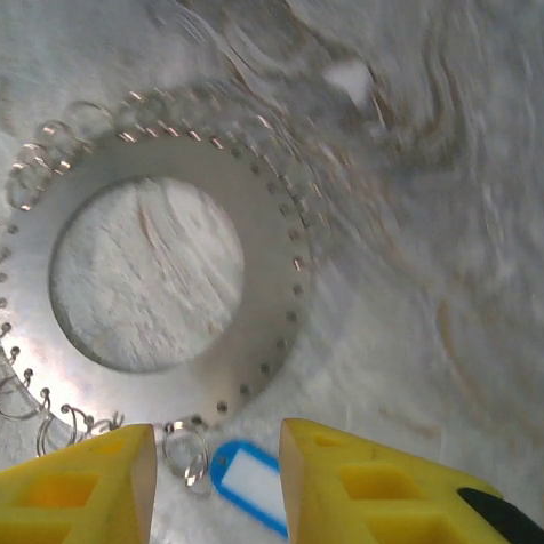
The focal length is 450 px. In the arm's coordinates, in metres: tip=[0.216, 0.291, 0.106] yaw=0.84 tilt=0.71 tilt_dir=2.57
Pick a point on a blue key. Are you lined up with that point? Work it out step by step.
Blue key: pixel (247, 486)
Where the gripper would land if lowered straight down: (248, 419)
Error right in the picture ≈ -0.001 m
Error up in the picture ≈ -0.025 m
Picture right, in the arm's axes = (cos(yaw), sin(yaw)) = (cos(0.84), sin(0.84)) = (0.667, 0.745)
Picture up, in the arm's axes = (-sin(yaw), cos(yaw)) = (-0.745, 0.667)
Move = error right × picture right + error up × picture up = -0.001 × (0.667, 0.745) + (-0.025) × (-0.745, 0.667) = (0.018, -0.017) m
Target = tip + move = (0.216, 0.291) + (0.018, -0.017) = (0.234, 0.274) m
Length of the move = √(0.018² + (-0.017)²) = 0.025 m
Lined up (within 0.02 m)? 0.025 ≥ 0.02, so no
